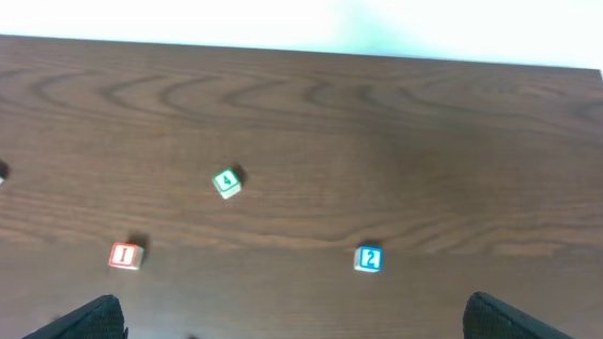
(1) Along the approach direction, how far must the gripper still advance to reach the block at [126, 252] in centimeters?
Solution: approx. 31.6 cm
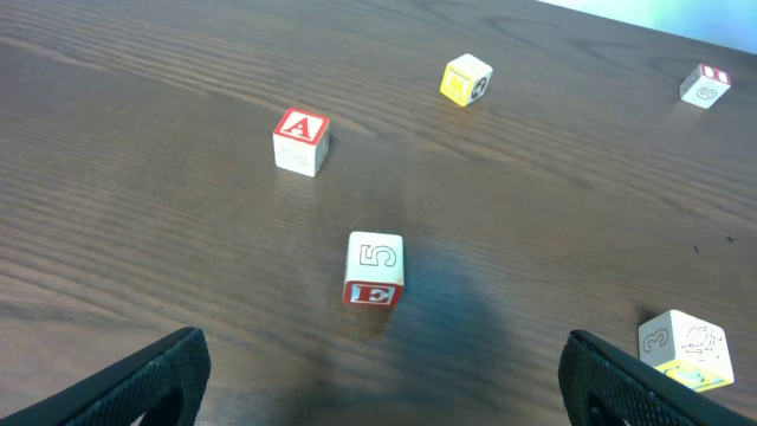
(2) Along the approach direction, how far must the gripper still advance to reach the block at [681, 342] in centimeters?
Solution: approx. 8.2 cm
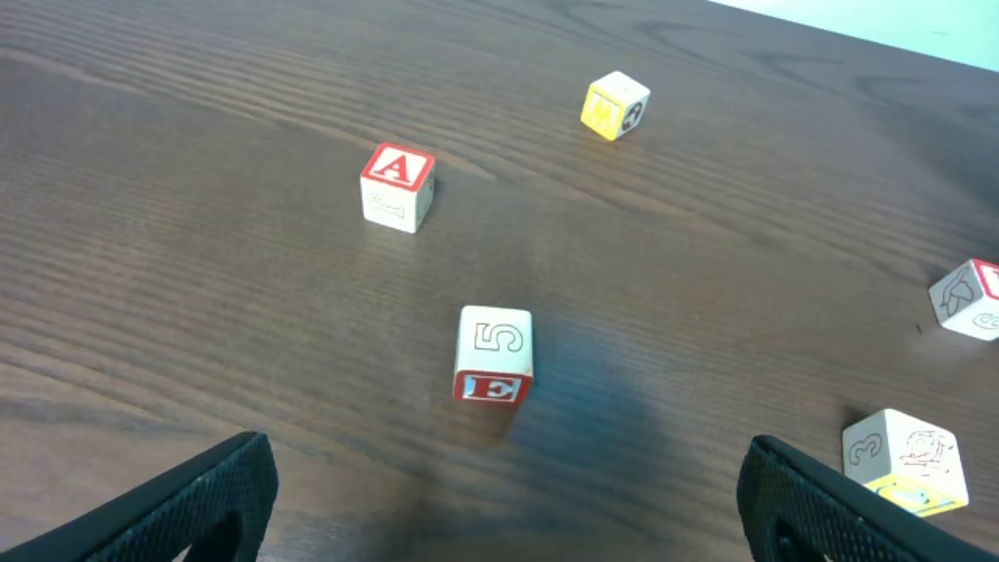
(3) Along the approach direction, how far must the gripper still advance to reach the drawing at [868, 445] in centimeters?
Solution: approx. 9.3 cm
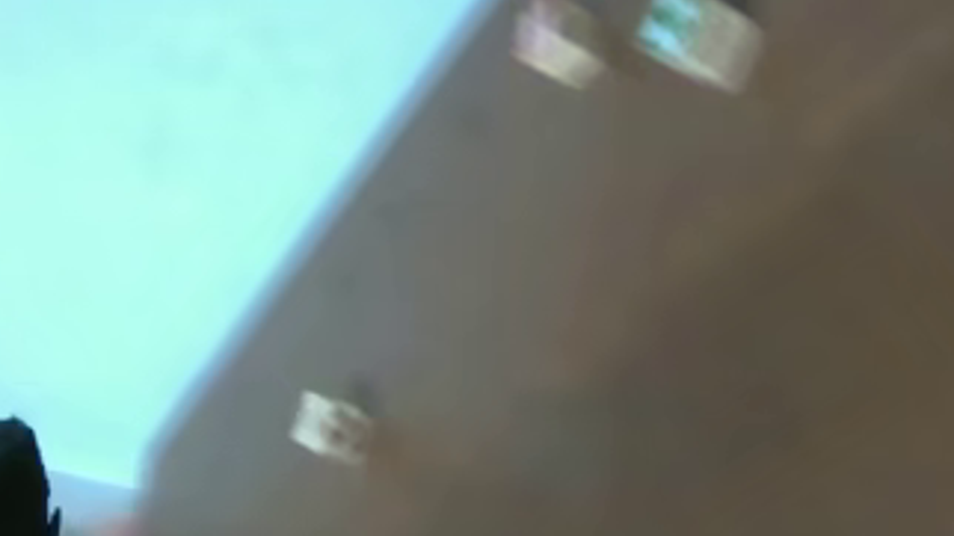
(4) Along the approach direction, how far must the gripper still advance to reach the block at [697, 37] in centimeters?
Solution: approx. 30.5 cm
